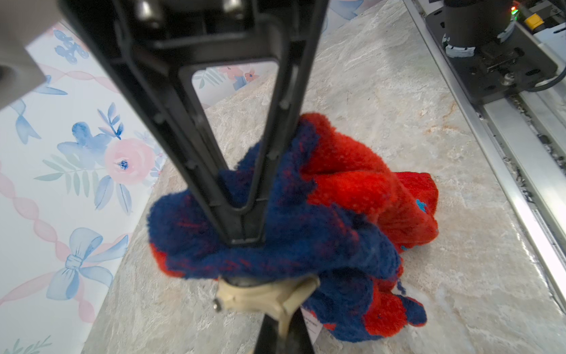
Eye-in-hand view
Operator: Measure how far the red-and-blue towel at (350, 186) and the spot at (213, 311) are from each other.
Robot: Straight line: 318 millimeters.
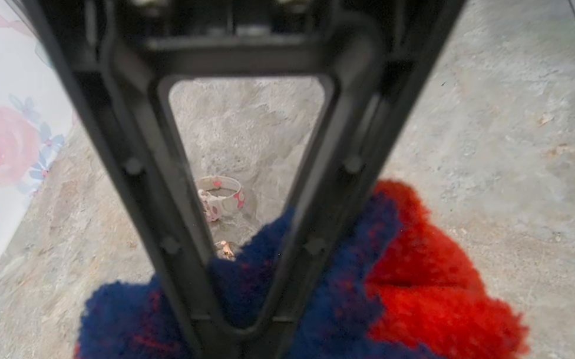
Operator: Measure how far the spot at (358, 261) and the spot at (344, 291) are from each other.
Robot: Straight line: 5 millimeters.
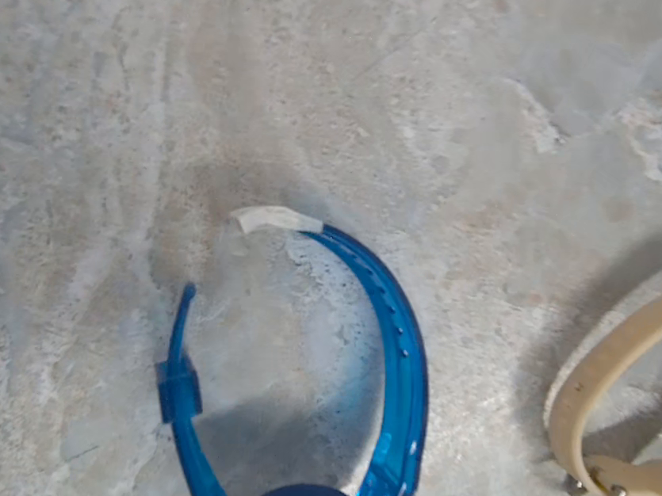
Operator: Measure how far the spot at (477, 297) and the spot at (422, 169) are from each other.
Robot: Straight line: 41 millimeters.
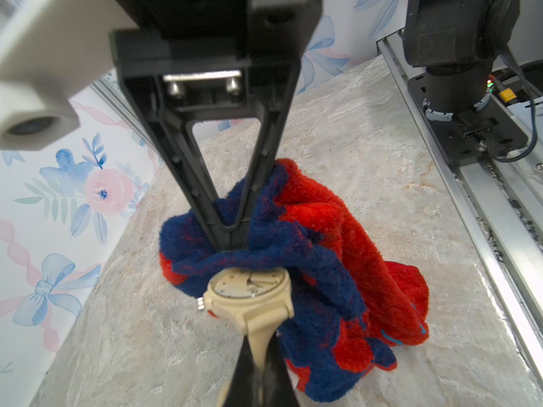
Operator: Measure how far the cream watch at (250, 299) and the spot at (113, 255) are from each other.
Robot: Straight line: 622 millimeters.
